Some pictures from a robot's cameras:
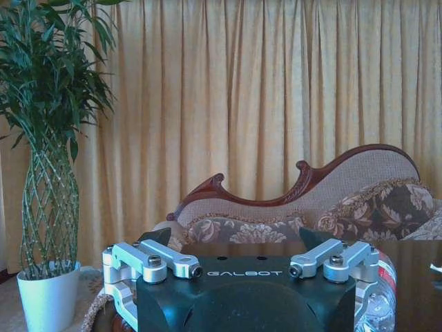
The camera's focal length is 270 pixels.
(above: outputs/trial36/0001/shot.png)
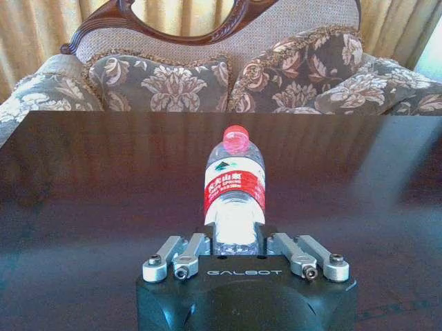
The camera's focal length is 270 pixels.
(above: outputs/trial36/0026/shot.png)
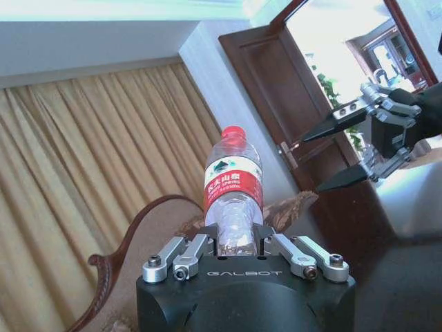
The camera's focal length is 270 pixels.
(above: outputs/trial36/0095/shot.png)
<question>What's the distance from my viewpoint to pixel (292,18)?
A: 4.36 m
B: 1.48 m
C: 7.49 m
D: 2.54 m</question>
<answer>D: 2.54 m</answer>
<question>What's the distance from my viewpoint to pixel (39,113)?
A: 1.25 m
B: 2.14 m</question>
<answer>B: 2.14 m</answer>
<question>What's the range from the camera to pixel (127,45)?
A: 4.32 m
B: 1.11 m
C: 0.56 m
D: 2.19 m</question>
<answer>D: 2.19 m</answer>
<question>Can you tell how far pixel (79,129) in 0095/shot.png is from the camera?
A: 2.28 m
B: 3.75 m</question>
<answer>A: 2.28 m</answer>
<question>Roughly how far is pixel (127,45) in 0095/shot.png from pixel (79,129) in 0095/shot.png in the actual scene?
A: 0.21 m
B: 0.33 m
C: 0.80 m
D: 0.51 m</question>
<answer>C: 0.80 m</answer>
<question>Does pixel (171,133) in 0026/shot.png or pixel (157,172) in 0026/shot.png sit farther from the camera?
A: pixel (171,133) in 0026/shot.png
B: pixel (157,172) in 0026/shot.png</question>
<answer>A: pixel (171,133) in 0026/shot.png</answer>
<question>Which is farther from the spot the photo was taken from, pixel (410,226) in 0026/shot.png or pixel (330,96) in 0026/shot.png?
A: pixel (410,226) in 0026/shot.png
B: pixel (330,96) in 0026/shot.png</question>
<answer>B: pixel (330,96) in 0026/shot.png</answer>
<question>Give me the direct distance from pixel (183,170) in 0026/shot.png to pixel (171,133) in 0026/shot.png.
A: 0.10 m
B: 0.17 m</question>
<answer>A: 0.10 m</answer>
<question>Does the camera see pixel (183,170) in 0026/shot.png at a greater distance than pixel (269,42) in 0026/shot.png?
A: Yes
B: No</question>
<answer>B: No</answer>
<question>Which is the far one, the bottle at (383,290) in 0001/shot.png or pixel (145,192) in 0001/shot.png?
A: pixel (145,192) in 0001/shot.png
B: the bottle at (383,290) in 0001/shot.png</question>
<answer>A: pixel (145,192) in 0001/shot.png</answer>
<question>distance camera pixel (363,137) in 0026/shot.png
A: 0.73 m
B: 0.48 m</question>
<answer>B: 0.48 m</answer>
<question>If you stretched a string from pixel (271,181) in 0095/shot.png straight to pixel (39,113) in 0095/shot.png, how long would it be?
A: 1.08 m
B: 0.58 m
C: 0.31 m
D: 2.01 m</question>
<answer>D: 2.01 m</answer>
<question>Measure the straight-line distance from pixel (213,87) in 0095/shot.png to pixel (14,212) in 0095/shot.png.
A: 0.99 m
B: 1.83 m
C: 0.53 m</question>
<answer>B: 1.83 m</answer>
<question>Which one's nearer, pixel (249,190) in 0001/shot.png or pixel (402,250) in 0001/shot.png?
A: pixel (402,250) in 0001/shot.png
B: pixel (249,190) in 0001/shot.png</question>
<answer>A: pixel (402,250) in 0001/shot.png</answer>
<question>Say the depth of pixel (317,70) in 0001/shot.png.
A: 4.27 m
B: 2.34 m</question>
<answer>B: 2.34 m</answer>
